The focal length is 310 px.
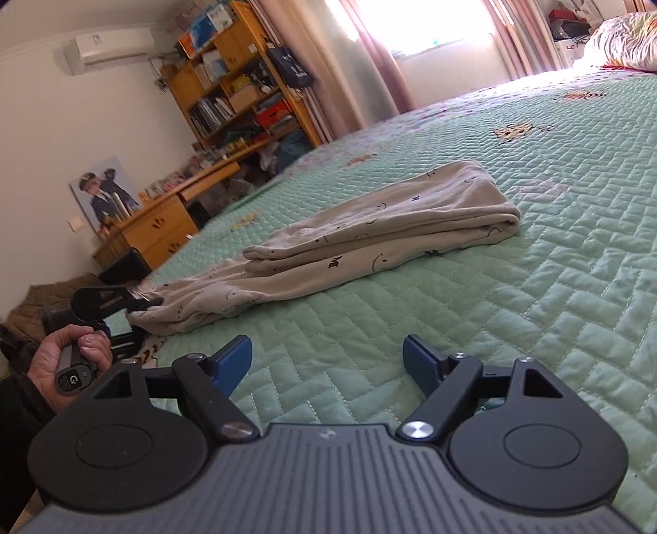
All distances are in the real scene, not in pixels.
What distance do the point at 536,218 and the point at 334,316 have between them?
16.2 cm

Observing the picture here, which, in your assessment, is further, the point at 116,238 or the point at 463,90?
the point at 463,90

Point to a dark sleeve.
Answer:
[17, 407]

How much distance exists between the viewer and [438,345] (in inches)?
5.49

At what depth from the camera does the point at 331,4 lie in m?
1.69

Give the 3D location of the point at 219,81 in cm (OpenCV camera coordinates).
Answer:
(-88.0, -148.4, 199.8)

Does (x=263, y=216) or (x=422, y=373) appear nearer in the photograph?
(x=422, y=373)

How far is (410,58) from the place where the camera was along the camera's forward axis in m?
1.86

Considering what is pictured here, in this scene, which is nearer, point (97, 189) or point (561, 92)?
point (561, 92)

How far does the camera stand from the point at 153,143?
1946 millimetres

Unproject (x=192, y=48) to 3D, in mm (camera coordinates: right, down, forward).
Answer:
(-1127, -1808, 1845)

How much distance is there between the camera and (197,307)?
0.27 meters

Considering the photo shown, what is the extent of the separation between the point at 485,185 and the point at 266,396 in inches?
8.47

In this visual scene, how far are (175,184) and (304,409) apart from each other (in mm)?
2309

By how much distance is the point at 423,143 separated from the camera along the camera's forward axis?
0.56 metres

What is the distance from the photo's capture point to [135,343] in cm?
34.5

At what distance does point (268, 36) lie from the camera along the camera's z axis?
186.9cm

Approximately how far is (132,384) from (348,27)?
251.1cm
